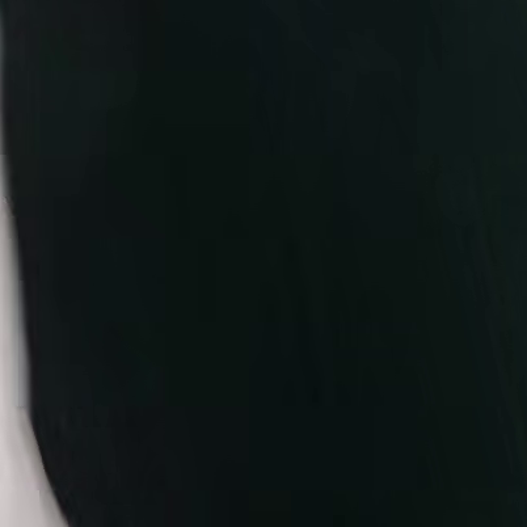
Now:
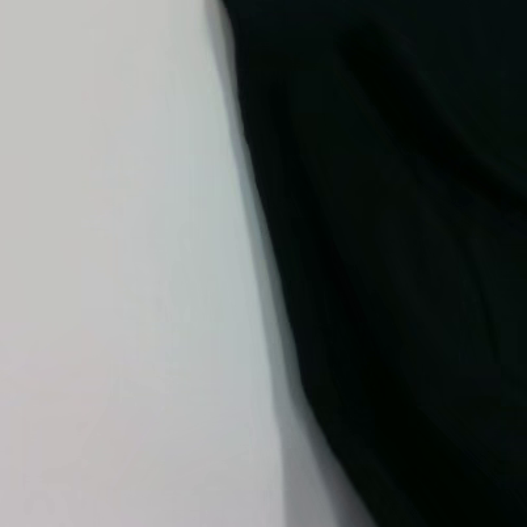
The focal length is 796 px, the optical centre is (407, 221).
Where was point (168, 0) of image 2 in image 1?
out of view
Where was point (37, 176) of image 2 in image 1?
out of view
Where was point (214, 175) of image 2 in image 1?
out of view
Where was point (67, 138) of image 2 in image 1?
out of view
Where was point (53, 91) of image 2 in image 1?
out of view
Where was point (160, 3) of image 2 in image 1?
out of view
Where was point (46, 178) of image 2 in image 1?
out of view
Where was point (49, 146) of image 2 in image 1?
out of view
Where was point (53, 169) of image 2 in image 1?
out of view
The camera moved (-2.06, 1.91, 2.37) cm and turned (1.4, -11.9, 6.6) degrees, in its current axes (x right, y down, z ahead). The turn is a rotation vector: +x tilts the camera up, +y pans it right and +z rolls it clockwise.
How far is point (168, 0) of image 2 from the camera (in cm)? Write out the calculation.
Same point in image 1: out of view, so can't triangulate
Depth: about 23.3 cm
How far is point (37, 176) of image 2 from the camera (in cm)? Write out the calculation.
Same point in image 1: out of view, so can't triangulate
Depth: about 19.1 cm
